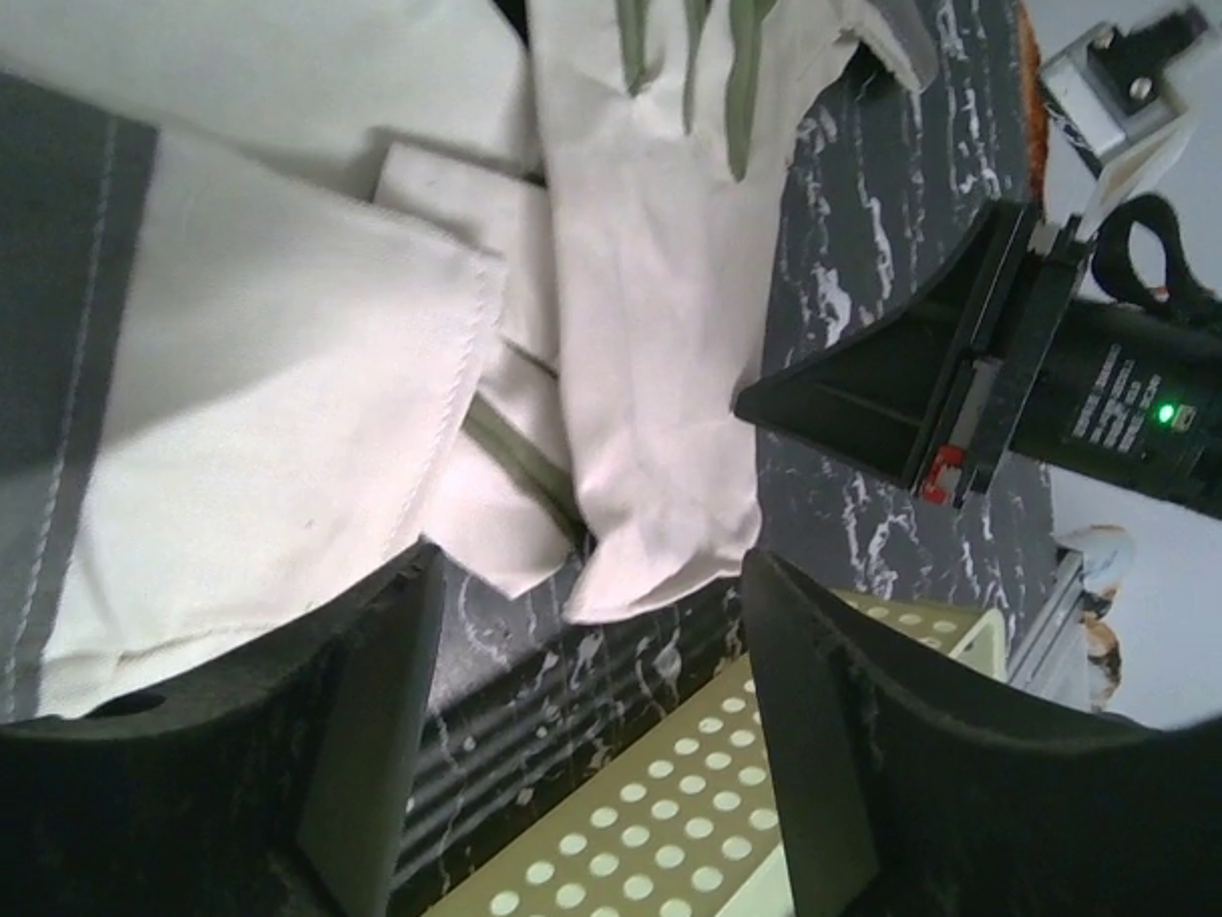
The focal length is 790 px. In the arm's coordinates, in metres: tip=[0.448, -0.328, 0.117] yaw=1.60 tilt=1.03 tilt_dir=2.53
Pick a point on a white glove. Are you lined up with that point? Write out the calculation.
White glove: pixel (676, 89)
Spot straight below the gripper: (373, 510)
Gap right in the picture ~ 0.111 m
Gap up in the picture ~ 0.131 m
Picture right, in the arm's axes = (cos(yaw), sin(yaw)) = (cos(1.60), sin(1.60)) = (-0.029, 1.000)
Picture up, in the arm's axes = (-sin(yaw), cos(yaw)) = (-1.000, -0.029)
Move = gap right * picture right + gap up * picture up = 0.111 * (-0.029, 1.000) + 0.131 * (-1.000, -0.029) = (-0.134, 0.107) m
Goal = tip + move = (0.448, -0.328) + (-0.134, 0.107) = (0.314, -0.221) m
Distance to move = sqrt((-0.134)**2 + 0.107**2) = 0.171 m
Lined up (within 0.02 m)? 0.171 >= 0.02, so no
